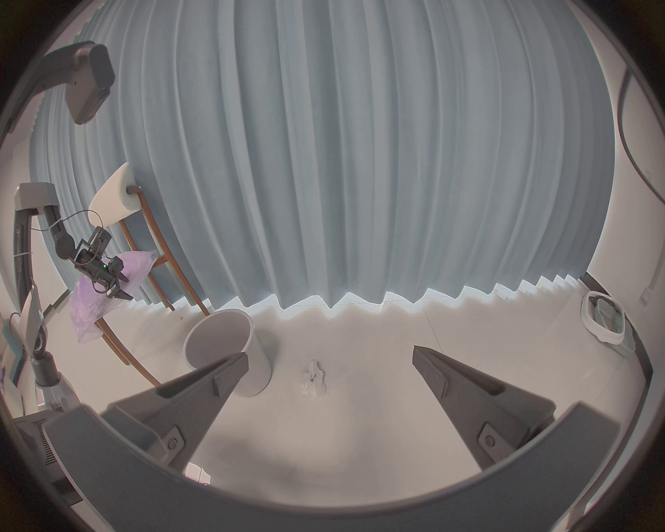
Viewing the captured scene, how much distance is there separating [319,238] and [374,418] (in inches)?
25.33

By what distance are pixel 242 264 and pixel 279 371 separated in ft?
1.67

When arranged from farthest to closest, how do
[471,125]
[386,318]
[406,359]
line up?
[386,318]
[406,359]
[471,125]

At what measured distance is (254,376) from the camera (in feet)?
1.58

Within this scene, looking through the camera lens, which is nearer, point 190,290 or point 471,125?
point 471,125

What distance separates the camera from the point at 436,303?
865 millimetres

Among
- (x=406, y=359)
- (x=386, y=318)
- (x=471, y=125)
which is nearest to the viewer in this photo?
(x=471, y=125)

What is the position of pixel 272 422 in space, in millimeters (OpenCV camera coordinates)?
(-194, 509, 452)

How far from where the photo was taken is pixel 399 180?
523 mm

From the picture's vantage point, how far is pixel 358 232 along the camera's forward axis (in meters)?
0.70

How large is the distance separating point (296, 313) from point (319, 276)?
0.26 metres

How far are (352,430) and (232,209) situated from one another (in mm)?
911

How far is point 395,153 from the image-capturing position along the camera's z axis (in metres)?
0.47

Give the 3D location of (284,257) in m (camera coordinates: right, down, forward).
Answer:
(-0.205, -0.039, 0.759)

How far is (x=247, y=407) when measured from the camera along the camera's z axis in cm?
49.0

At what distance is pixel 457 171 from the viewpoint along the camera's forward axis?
48.2 cm

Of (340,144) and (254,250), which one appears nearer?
(340,144)

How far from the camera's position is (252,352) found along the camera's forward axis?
462 mm

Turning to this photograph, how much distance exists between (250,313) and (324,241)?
616 mm

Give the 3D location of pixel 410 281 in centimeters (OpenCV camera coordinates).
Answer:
(37.3, 6.7, 80.1)

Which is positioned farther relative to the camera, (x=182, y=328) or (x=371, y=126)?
(x=182, y=328)

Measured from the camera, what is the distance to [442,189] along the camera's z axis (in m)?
0.52

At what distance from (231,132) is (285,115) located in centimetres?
18.4
